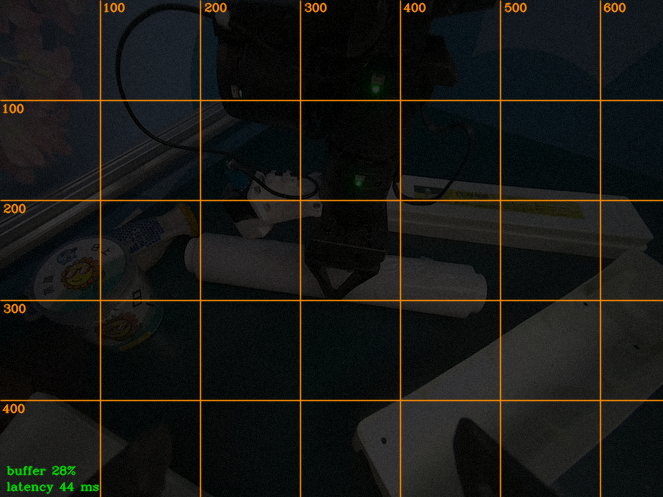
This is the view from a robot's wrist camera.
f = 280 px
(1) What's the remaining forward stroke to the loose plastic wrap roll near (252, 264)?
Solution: 20.7 centimeters
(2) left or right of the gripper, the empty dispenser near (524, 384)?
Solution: Right
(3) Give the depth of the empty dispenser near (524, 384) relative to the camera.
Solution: 27.4 centimeters
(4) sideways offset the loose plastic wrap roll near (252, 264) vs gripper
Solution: Left by 6.2 centimeters
